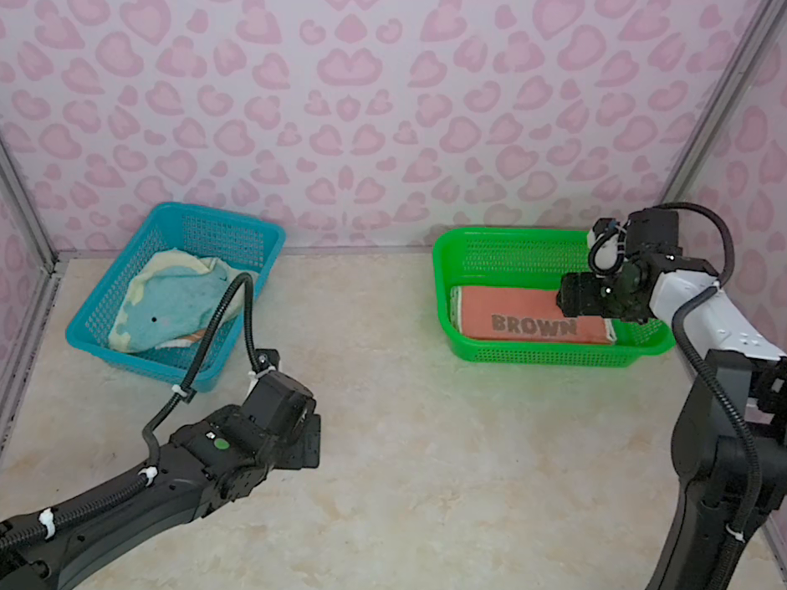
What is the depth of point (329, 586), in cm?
83.7
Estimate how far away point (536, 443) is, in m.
0.977
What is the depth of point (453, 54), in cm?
97.3
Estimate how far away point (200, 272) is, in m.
1.129
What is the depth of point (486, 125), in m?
1.065
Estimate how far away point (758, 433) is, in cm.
56.5
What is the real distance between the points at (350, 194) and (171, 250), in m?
0.352
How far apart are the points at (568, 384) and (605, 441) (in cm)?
10.7
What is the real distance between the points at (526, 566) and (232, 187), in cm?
78.3
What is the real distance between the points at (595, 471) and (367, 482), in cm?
34.5
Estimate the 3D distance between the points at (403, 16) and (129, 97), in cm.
44.9
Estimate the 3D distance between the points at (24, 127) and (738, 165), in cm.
117.4
